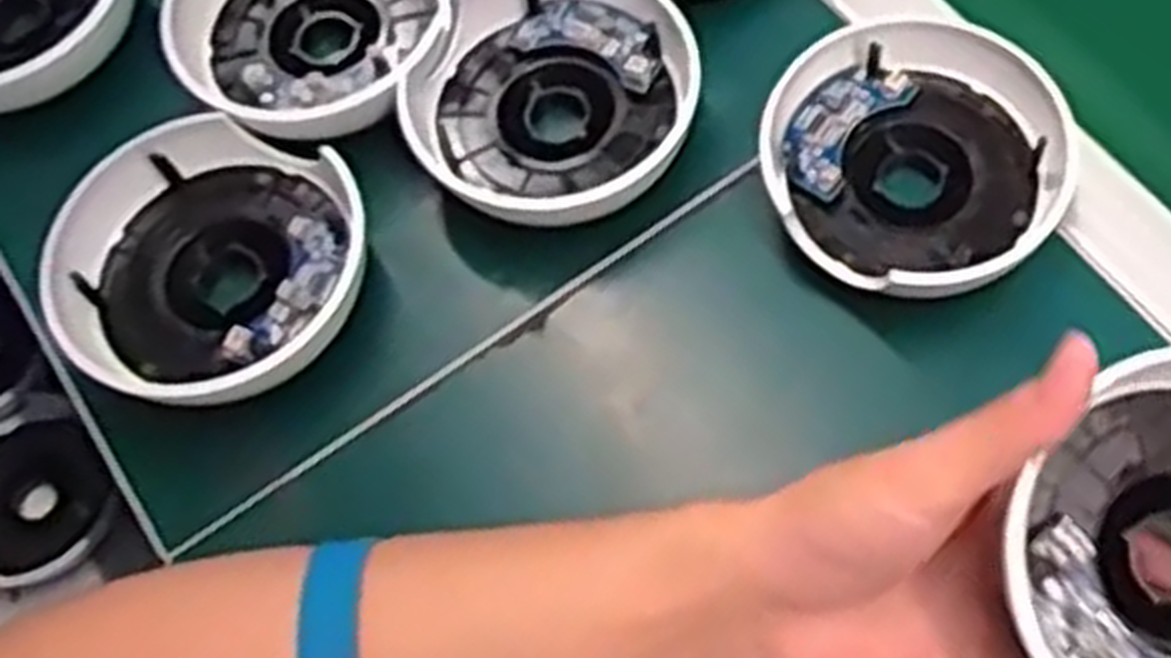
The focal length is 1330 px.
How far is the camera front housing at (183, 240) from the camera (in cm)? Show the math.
Edges: (39, 263), (367, 263)
Real size ≈ 12.9 cm
Apparent size = 367 - 39 = 328 px
Distance from the camera = focal length * real size / apparent size = 1330 * 12.9 / 328 = 52.3 cm
